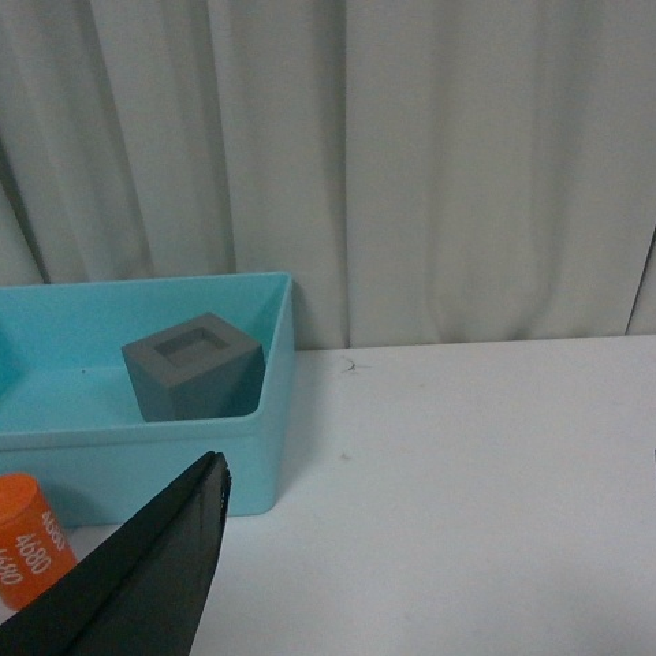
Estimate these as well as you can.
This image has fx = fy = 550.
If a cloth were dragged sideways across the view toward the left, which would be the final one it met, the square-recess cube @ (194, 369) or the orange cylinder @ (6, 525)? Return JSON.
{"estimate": "the orange cylinder"}
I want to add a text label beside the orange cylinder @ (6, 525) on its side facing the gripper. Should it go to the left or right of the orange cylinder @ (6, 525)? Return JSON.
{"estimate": "right"}
